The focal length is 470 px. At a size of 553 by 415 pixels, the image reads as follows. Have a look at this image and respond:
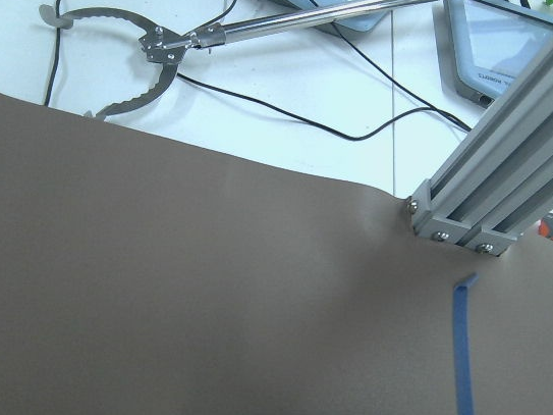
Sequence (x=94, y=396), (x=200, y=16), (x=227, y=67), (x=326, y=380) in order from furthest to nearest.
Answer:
(x=200, y=16)
(x=227, y=67)
(x=326, y=380)
(x=94, y=396)

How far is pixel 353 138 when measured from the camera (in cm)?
50.9

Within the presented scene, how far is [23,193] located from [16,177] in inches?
0.45

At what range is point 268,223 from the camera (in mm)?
293

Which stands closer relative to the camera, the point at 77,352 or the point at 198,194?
the point at 77,352

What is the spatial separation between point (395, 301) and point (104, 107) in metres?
0.32

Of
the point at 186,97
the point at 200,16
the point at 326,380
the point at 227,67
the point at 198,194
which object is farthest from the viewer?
the point at 200,16

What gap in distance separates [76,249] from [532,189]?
253 mm

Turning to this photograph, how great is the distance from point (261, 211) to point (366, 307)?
0.284 feet

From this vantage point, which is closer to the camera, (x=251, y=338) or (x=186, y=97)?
(x=251, y=338)

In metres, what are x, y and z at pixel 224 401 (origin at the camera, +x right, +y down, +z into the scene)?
(-0.025, 0.095, 0.229)

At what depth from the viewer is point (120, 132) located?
305mm

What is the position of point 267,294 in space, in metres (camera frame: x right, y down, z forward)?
(-0.005, 0.049, 0.267)

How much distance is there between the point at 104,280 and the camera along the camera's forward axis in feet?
0.82

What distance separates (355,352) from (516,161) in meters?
0.14

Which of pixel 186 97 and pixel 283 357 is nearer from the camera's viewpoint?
pixel 283 357

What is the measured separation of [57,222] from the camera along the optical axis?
26.1 cm

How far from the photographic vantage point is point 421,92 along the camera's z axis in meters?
0.58

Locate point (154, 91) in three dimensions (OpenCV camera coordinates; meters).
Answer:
(-0.115, -0.109, 0.451)

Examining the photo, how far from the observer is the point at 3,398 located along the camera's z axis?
0.21 m

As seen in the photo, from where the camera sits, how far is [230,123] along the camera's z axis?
0.48 meters

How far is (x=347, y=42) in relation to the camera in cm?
60.1

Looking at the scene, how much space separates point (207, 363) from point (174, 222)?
85mm
